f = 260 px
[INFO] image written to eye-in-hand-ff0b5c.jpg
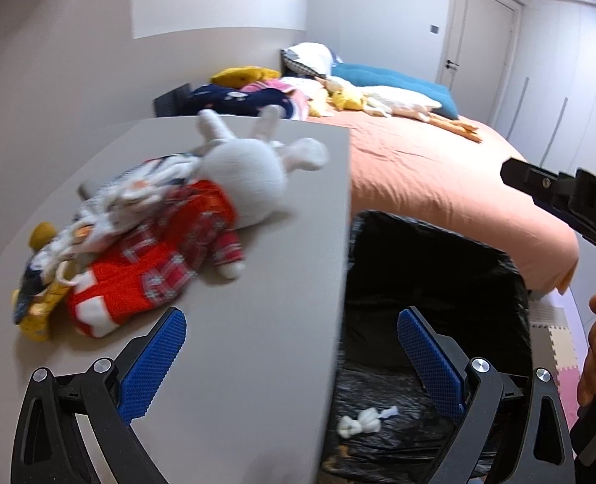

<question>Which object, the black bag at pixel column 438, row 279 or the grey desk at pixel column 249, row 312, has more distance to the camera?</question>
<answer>The black bag.</answer>
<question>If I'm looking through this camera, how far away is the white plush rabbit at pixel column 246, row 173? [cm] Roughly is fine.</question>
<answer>Approximately 21 centimeters.</answer>
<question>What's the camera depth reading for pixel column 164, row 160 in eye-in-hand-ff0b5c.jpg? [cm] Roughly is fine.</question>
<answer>Approximately 23 centimeters.</answer>
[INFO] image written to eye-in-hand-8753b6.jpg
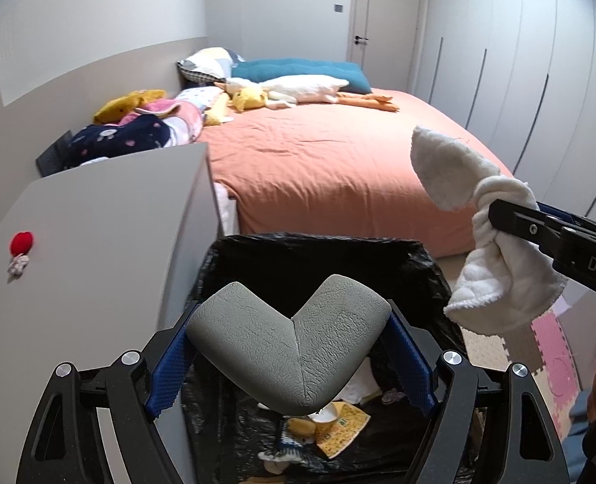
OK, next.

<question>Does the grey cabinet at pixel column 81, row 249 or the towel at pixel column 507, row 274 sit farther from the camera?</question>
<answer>The grey cabinet.</answer>
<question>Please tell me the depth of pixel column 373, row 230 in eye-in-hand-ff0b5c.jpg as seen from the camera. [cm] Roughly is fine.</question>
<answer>Approximately 39 centimeters.</answer>
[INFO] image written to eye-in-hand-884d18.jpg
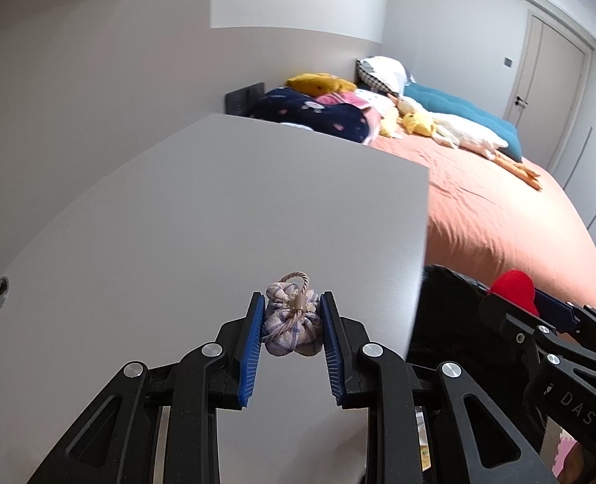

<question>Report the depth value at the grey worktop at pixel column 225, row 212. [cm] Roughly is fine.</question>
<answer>Approximately 30 centimeters.</answer>
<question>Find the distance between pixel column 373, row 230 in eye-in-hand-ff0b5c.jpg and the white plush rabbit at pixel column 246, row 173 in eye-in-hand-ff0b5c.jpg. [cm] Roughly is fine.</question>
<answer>Approximately 24 centimeters.</answer>
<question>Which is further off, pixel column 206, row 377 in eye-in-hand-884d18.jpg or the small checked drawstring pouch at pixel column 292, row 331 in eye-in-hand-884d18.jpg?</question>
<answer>The small checked drawstring pouch at pixel column 292, row 331 in eye-in-hand-884d18.jpg.</answer>
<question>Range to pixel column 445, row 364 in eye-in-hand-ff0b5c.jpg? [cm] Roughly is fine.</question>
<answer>Approximately 7 centimeters.</answer>
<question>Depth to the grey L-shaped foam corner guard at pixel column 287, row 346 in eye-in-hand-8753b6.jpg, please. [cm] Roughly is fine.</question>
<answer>Approximately 8 centimeters.</answer>
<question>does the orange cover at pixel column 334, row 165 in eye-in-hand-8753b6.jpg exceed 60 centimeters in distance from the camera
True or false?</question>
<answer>True.</answer>
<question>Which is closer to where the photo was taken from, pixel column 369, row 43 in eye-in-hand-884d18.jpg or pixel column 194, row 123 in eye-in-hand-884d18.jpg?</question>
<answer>Pixel column 194, row 123 in eye-in-hand-884d18.jpg.</answer>
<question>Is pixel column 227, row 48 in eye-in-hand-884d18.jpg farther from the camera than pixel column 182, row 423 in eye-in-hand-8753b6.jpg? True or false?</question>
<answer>True.</answer>
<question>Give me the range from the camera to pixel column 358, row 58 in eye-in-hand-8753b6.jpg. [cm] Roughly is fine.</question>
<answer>Approximately 238 centimeters.</answer>
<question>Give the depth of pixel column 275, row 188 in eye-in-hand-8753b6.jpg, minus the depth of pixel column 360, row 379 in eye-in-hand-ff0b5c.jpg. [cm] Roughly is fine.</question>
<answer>43 centimeters.</answer>
